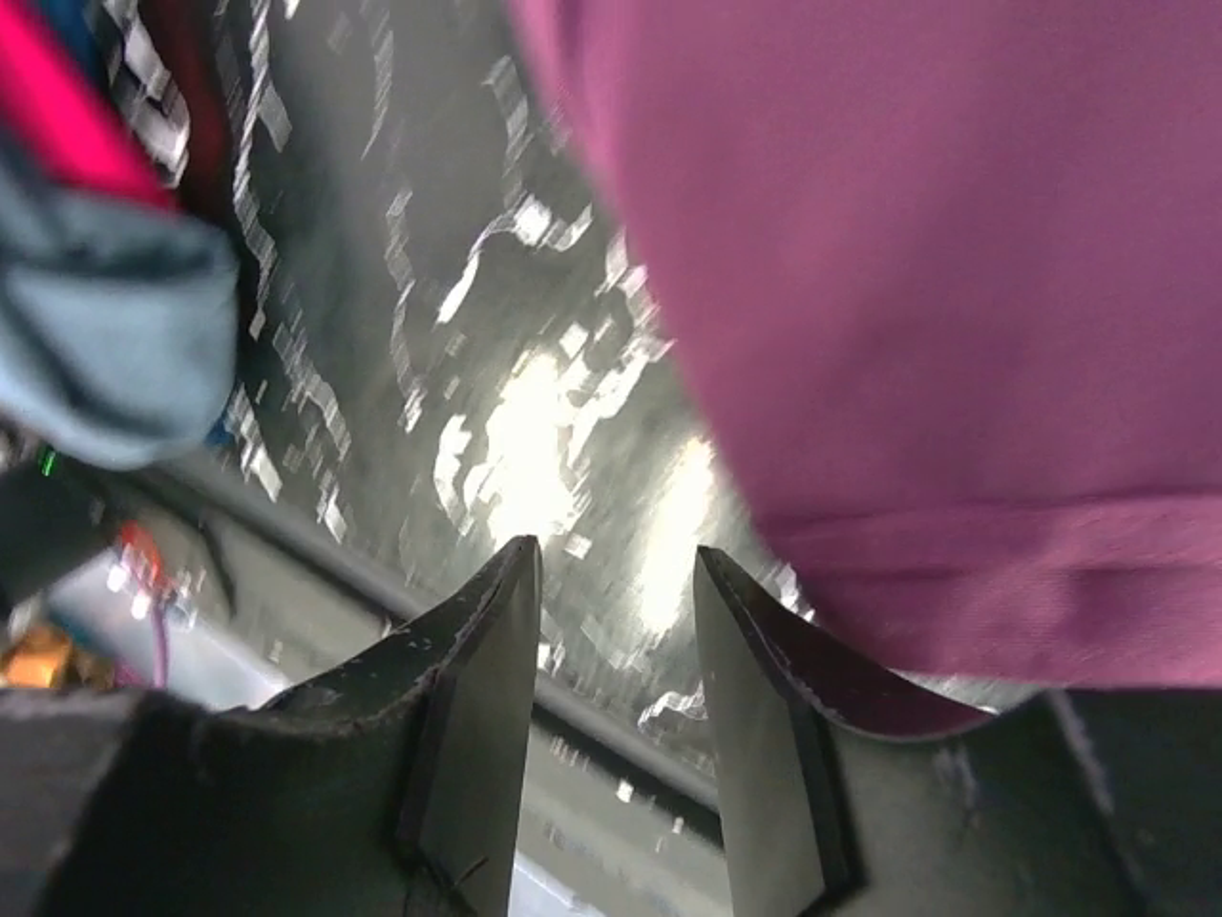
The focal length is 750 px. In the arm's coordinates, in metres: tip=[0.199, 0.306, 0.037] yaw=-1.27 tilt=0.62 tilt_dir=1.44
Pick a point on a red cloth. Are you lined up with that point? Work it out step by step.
Red cloth: at (65, 125)
Where the gripper would land if it went straight down: (679, 490)
Error right in the image ≈ -0.164 m
Error up in the image ≈ 0.065 m
Image right, in the arm's axes = (cos(yaw), sin(yaw)) = (cos(-1.27), sin(-1.27)) = (0.296, -0.955)
Image up, in the arm's axes = (-sin(yaw), cos(yaw)) = (0.955, 0.296)
Move = error right × image right + error up × image up = -0.164 × (0.296, -0.955) + 0.065 × (0.955, 0.296) = (0.014, 0.176) m
Goal = tip + move = (0.199, 0.306) + (0.014, 0.176) = (0.213, 0.482) m
Length of the move = √(0.014² + 0.176²) = 0.177 m
Lined up (within 0.02 m)? 0.177 ≥ 0.02, so no
